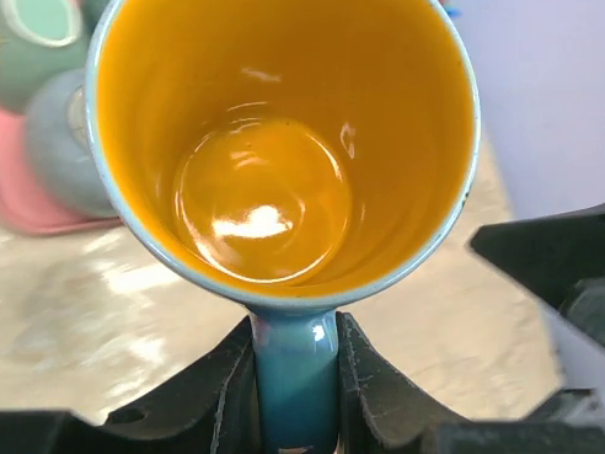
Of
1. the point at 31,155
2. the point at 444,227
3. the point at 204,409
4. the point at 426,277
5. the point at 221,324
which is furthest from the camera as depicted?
the point at 426,277

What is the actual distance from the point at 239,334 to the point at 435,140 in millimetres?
69

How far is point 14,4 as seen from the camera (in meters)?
0.312

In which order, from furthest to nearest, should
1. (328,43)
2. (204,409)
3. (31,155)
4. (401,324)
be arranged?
(401,324)
(31,155)
(328,43)
(204,409)

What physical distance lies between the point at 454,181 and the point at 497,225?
13.4 centimetres

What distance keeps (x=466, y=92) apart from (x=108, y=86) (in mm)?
79

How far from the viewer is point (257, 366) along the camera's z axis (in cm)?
10.9

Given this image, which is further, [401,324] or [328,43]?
[401,324]

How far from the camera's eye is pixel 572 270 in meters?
0.229

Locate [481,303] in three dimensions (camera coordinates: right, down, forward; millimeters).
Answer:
(227, 97, 593)

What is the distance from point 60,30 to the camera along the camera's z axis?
0.323 m

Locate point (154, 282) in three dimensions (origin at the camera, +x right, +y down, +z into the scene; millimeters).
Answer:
(-115, 43, 380)

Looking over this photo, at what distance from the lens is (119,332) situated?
14.06 inches

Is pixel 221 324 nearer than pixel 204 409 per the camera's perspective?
No

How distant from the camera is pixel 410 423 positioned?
0.067 meters

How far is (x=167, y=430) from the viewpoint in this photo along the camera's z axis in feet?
0.209

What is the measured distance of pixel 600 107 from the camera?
608mm

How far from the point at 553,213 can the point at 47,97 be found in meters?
0.648

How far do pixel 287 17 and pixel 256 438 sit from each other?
0.106 metres

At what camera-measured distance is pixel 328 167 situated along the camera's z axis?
15.6 centimetres

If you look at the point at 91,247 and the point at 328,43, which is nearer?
the point at 328,43

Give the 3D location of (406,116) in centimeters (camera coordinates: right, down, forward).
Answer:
(2.8, -3.0, 13.0)

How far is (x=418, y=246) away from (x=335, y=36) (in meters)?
0.065
